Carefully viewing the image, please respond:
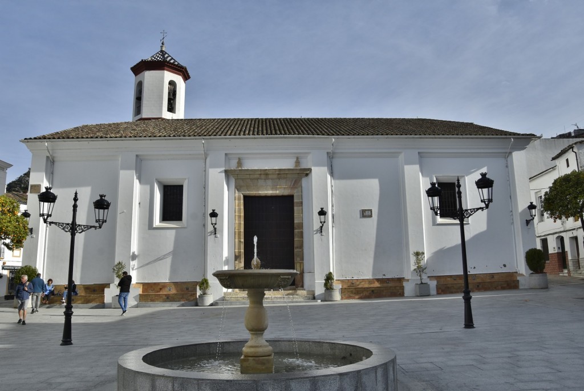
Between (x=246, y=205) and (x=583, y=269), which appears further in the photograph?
(x=583, y=269)

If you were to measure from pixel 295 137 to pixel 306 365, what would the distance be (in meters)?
14.0

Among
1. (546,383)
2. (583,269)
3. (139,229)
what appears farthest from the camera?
(583,269)

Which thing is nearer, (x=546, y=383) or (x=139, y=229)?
(x=546, y=383)

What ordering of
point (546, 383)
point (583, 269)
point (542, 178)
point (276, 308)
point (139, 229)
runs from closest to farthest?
point (546, 383) < point (276, 308) < point (139, 229) < point (583, 269) < point (542, 178)

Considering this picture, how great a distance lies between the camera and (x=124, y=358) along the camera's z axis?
5.01m

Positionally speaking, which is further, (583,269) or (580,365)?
(583,269)

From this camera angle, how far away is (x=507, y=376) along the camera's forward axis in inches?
221

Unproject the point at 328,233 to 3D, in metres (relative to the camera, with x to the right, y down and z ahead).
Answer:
(1.51, 1.57, 18.36)

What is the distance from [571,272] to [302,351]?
2826 centimetres

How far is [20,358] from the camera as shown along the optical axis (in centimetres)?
769

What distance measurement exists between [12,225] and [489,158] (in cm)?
2045

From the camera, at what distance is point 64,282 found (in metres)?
18.2

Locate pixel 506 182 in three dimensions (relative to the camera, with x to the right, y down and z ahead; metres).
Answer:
(9.69, -0.57, 19.98)

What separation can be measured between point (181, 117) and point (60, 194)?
28.5ft

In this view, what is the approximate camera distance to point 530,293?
1620 cm

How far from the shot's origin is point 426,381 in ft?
18.5

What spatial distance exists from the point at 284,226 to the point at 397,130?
677 centimetres

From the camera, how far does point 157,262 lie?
18.2 m

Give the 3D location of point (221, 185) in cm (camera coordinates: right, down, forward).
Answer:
(-296, -41, 1853)

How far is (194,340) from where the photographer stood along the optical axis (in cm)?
906

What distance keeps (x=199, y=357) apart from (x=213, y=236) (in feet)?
38.7

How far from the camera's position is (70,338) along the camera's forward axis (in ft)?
29.7
